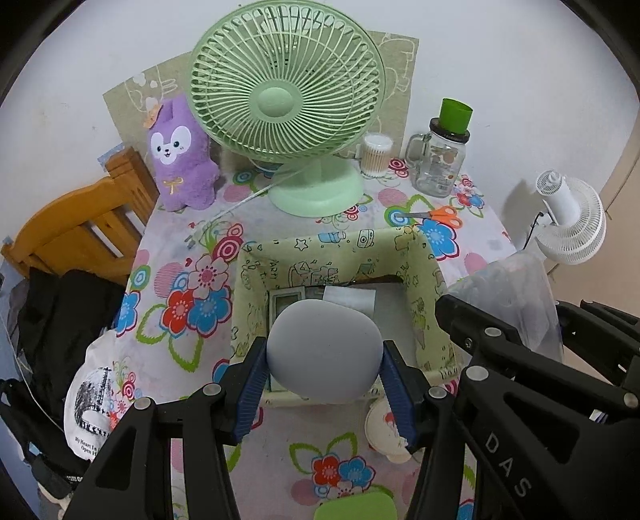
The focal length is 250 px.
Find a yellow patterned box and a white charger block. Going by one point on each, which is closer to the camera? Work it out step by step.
Yellow patterned box: pixel (365, 255), depth: about 26.5 cm
White charger block: pixel (323, 347), depth: about 10.3 cm
Depths: 10.3 < 26.5
Closer: white charger block
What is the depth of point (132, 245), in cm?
54.6
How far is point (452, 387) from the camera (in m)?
0.251
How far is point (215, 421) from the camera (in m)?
0.062
